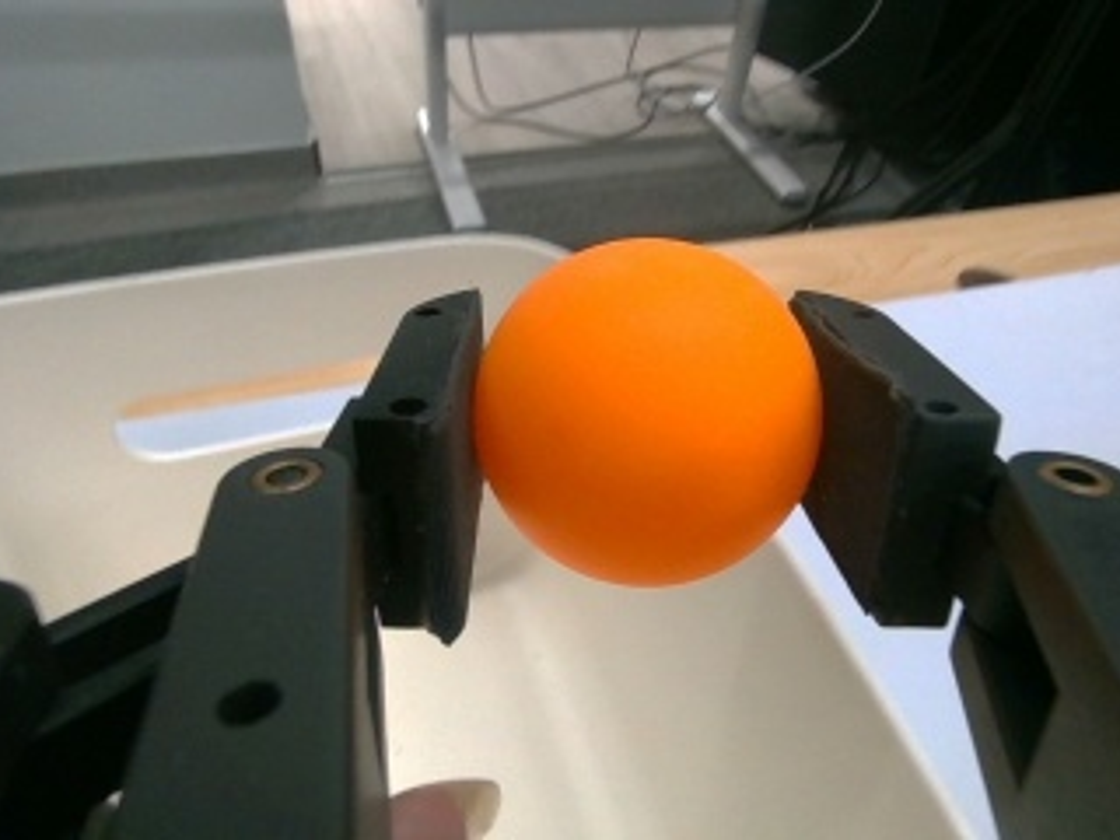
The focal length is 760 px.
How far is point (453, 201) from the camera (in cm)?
160.8
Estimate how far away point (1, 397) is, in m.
0.188
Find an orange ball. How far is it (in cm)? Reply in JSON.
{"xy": [645, 390], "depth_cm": 9.1}
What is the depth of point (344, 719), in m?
0.051
